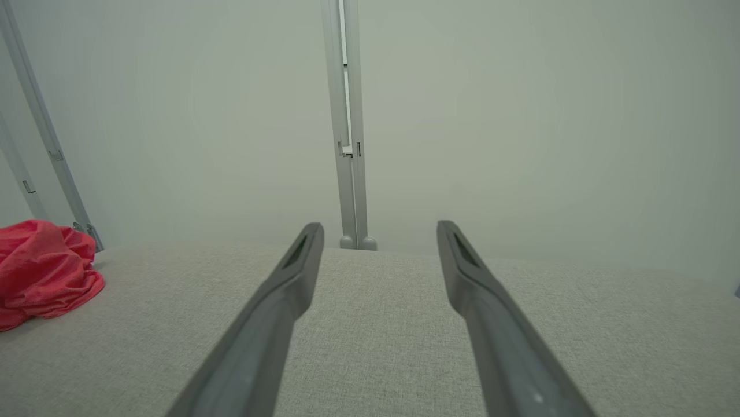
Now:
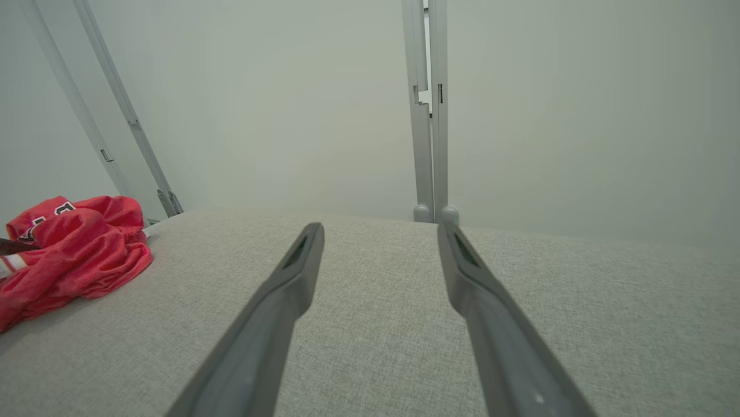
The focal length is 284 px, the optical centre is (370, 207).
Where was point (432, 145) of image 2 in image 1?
[353, 187]
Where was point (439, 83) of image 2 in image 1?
[358, 141]
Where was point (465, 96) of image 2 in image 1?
[376, 151]
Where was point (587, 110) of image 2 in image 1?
[458, 166]
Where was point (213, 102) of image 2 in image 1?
[150, 139]
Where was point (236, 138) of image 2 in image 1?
[172, 174]
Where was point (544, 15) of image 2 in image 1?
[426, 101]
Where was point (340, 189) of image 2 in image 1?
[274, 222]
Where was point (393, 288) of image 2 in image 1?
[315, 290]
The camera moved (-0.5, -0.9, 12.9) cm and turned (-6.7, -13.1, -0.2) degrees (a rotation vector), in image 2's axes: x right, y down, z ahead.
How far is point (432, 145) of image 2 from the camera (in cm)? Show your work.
In image 1: (353, 187)
Lens distortion: small
Corrected for the turn = (353, 187) rotated by (6.7, 13.1, 0.2) degrees = (419, 153)
Shift in x = 419 - 432 = -13 px
Pixels from centre = 419 - 370 = 49 px
Depth = (focal length × move right - pixels from centre × move ahead) / shift = (284 × (-0.5) - 49 × 12.9) / (-13) = (-142 - 632.1) / (-13) = -774.1 / (-13) = 59.5 cm
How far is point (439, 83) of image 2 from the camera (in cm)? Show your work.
In image 1: (358, 141)
Lens distortion: small
Corrected for the turn = (358, 141) rotated by (6.7, 13.1, 0.2) degrees = (425, 103)
Shift in y = 103 - 83 = 20 px
Pixels from centre = 103 - 207 = -104 px
Depth = (focal length × move down - pixels from centre × move ahead) / shift = (284 × (-0.9) - (-104) × 12.9) / 20 = (-255.6 - (-1341.6)) / 20 = 1086 / 20 = 54.3 cm
